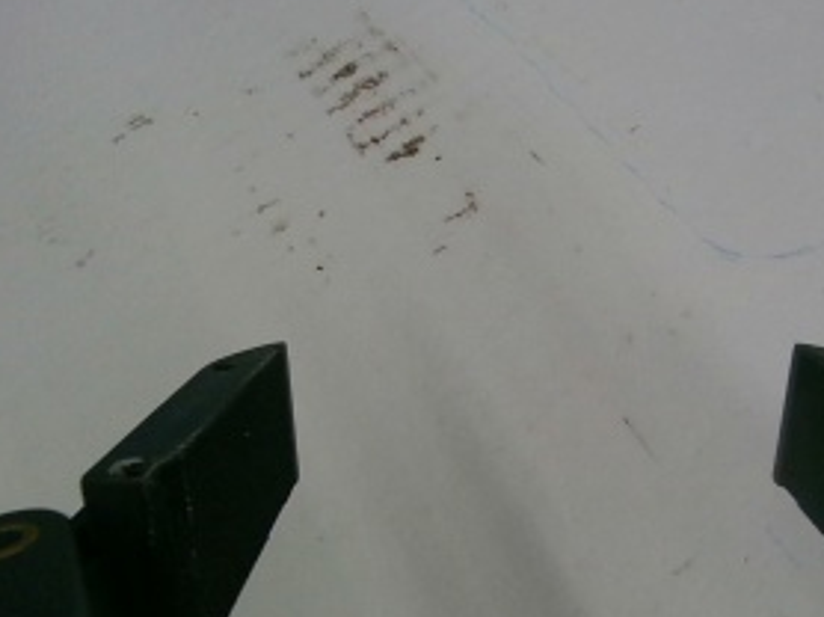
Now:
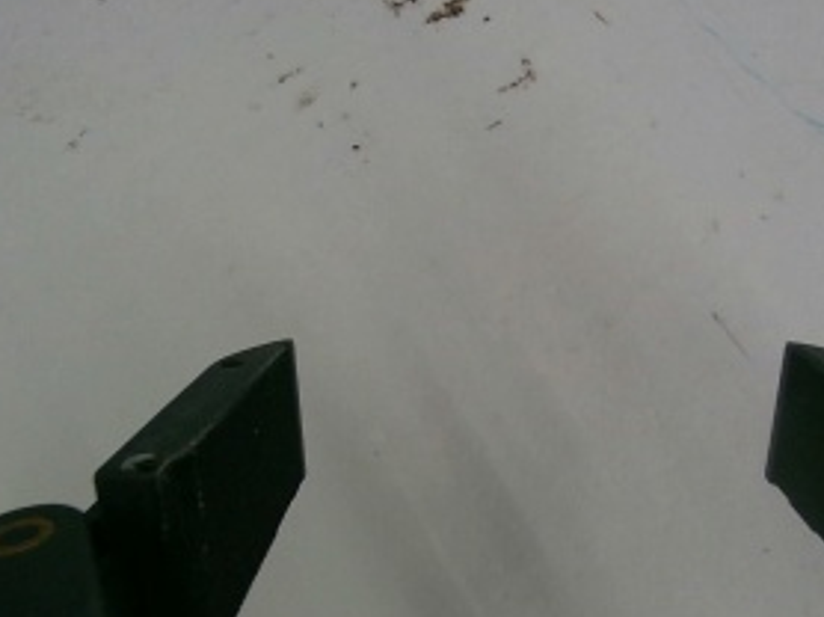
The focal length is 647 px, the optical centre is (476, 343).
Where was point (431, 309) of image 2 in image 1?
[376, 411]
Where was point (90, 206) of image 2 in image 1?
[90, 316]
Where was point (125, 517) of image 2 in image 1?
on the gripper
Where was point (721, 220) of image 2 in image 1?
[635, 335]
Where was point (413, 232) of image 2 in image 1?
[364, 343]
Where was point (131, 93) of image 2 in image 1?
[133, 220]
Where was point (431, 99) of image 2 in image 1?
[386, 227]
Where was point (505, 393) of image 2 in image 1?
[436, 487]
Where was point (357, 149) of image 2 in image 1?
[320, 270]
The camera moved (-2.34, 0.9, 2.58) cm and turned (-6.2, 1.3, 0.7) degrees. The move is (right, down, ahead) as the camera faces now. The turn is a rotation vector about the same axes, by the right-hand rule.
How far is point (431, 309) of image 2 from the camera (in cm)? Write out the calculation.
In image 1: (376, 411)
Lens distortion: small
With the camera's turn undone = (376, 411) rotated by (6.2, -1.3, -0.7) degrees = (362, 342)
Parallax in x = 362 - 431 = -69 px
Pixels from centre = 362 - 476 = -114 px
Depth = (focal length × move right - pixels from centre × move ahead) / parallax = (647 × (-2.34) - (-114) × 2.58) / (-69) = (-1513.98 - (-294.12)) / (-69) = -1219.86 / (-69) = 17.7 cm
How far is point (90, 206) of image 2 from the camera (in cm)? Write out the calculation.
In image 1: (90, 316)
Lens distortion: small
With the camera's turn undone = (90, 316) rotated by (6.2, -1.3, -0.7) degrees = (65, 249)
Parallax in y = 249 - 206 = 43 px
Pixels from centre = 249 - 343 = -94 px
Depth = (focal length × move down - pixels from centre × move ahead) / parallax = (647 × 0.9 - (-94) × 2.58) / 43 = (582.3 - (-242.52)) / 43 = 824.82 / 43 = 19.2 cm
